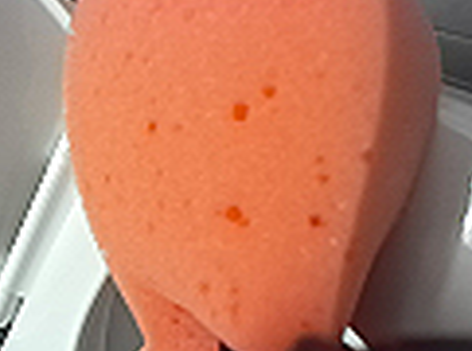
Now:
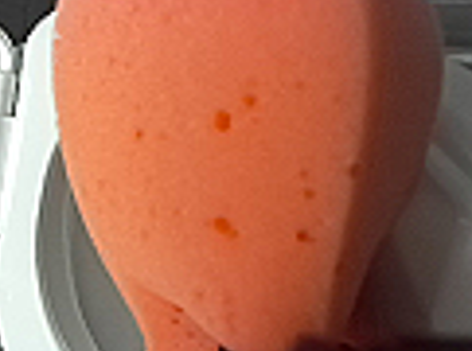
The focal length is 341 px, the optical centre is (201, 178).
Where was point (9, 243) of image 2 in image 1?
[38, 326]
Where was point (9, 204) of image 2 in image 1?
[49, 277]
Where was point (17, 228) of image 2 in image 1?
[53, 313]
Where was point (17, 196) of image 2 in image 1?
[63, 274]
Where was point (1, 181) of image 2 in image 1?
[46, 243]
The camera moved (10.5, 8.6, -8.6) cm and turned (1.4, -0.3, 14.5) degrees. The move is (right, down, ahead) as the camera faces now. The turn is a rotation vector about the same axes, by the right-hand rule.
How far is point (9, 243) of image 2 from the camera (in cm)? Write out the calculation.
Match in image 1: (38, 326)
Lens distortion: small
With the camera's turn undone = (38, 326) rotated by (-1.4, 0.3, -14.5) degrees = (82, 372)
Parallax in y = 372 − 243 = 129 px
Pixels from centre = 372 − 178 = 194 px
Depth = (focal length × move down − pixels from centre × move ahead) / parallax = (341 × 8.6 − 194 × (-8.6)) / 129 = (2932.6 − (-1668.4)) / 129 = 4601 / 129 = 35.7 cm
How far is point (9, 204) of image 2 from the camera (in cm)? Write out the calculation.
Match in image 1: (49, 277)
Lens distortion: small
With the camera's turn undone = (49, 277) rotated by (-1.4, 0.3, -14.5) degrees = (81, 321)
Parallax in y = 321 − 204 = 117 px
Pixels from centre = 321 − 178 = 143 px
Depth = (focal length × move down − pixels from centre × move ahead) / parallax = (341 × 8.6 − 143 × (-8.6)) / 117 = (2932.6 − (-1229.8)) / 117 = 4162.4 / 117 = 35.6 cm
